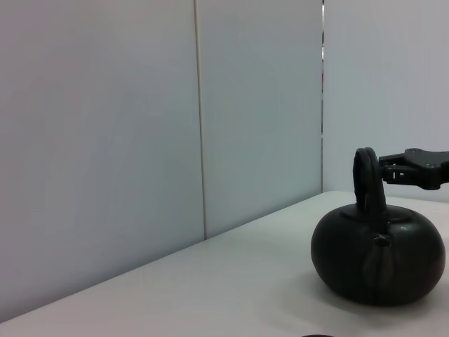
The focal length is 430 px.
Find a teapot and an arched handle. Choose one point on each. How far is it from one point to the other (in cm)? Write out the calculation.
Teapot: at (379, 253), depth ≈ 38.7 cm
Arched handle: at (368, 187), depth ≈ 40.9 cm
Gap across the image ≈ 5.8 cm
Depth gap = 40.9 - 38.7 = 2.2 cm
Total distance = √(gap across the image² + depth gap²) = √(5.8² + 2.2²) = 6.2 cm
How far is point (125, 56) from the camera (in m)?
0.518
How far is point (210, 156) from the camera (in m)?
0.648
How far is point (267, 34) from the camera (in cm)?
72.9
